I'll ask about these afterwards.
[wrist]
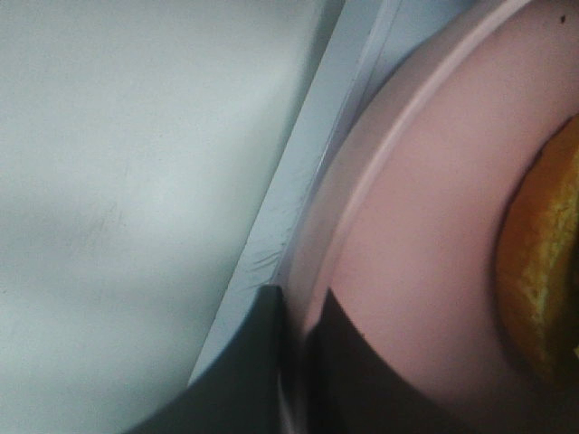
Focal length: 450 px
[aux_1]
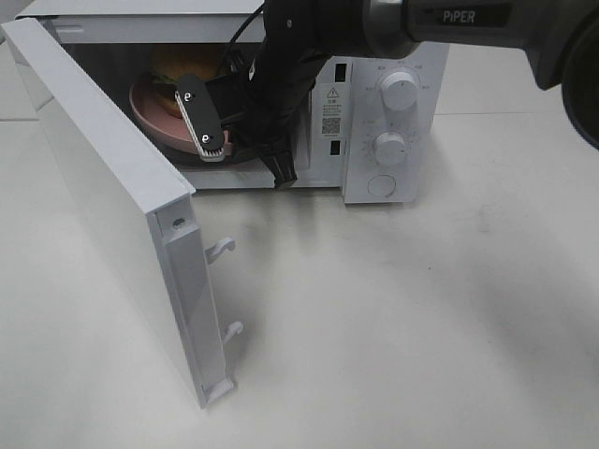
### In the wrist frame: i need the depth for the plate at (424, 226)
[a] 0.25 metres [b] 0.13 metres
[b]

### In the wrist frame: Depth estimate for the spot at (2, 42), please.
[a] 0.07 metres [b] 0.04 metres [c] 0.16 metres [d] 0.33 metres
[c]

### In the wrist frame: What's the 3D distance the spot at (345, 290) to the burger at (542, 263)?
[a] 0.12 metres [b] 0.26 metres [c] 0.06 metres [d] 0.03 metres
[c]

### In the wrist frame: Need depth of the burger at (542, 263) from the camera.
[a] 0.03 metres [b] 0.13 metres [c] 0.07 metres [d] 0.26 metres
[b]

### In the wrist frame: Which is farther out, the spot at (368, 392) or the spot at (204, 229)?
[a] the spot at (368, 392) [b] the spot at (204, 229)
[b]

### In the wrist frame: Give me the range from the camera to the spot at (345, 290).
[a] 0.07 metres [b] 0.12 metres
[b]

